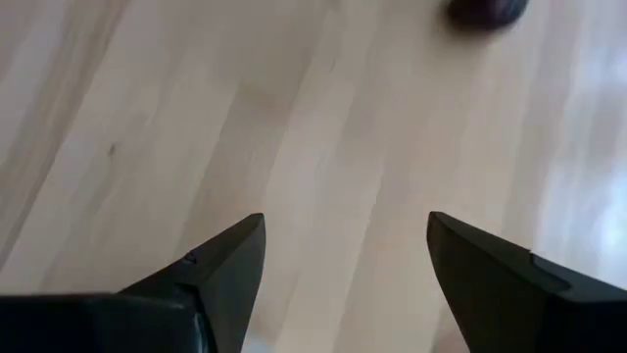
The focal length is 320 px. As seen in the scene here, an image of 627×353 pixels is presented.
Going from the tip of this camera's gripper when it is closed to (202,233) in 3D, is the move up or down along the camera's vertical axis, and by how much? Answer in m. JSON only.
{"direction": "down", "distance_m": 0.023}

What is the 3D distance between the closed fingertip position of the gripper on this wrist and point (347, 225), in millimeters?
161

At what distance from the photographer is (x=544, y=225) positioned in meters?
0.332

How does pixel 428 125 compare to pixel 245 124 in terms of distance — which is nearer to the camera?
pixel 245 124

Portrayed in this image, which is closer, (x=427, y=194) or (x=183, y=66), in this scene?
(x=183, y=66)

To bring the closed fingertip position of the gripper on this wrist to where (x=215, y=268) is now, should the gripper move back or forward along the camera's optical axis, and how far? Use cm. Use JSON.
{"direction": "back", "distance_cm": 4.1}

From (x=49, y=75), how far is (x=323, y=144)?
20.0 cm

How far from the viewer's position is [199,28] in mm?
244

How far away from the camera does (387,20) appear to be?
0.293 metres

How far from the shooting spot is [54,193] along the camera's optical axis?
21.0 cm

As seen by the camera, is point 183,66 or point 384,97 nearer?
point 183,66

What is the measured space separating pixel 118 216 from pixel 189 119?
85 millimetres

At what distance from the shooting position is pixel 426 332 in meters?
0.282

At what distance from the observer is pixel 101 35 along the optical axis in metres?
0.224

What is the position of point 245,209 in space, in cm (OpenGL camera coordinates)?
(-5.0, -2.5, -24.4)

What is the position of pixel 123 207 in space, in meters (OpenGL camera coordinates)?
(-0.131, -0.021, -0.221)

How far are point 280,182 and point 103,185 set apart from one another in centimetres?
12.5

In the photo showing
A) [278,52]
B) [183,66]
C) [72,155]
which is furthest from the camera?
[278,52]

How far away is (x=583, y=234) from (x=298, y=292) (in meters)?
0.327

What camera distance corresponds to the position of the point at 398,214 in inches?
11.12

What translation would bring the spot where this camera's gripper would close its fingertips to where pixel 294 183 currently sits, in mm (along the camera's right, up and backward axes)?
(-24, 13, -148)

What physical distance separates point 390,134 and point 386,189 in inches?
1.95

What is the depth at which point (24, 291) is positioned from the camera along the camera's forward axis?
0.662 ft

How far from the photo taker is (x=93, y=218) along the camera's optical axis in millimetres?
215

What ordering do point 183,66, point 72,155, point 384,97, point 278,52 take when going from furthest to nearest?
point 384,97
point 278,52
point 183,66
point 72,155

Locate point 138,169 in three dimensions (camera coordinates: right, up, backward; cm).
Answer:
(-12.3, 0.6, -22.5)

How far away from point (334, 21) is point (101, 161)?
216 millimetres
